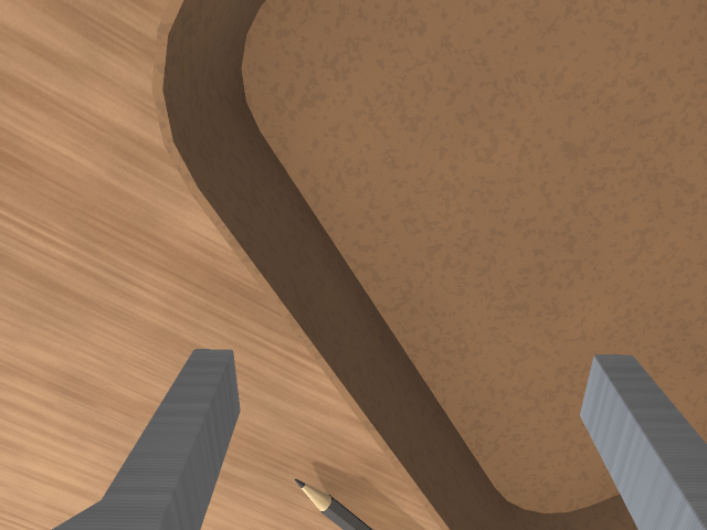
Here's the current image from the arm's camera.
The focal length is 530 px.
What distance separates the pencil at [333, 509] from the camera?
10.6 inches.
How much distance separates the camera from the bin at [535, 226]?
Around 8.4 inches.
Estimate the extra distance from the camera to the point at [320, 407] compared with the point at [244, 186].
Roughly 3.9 inches farther from the camera.
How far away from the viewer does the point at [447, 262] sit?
8.6 inches from the camera.
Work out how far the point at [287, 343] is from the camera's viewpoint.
Depth: 9.5 inches.
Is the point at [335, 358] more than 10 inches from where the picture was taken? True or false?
false
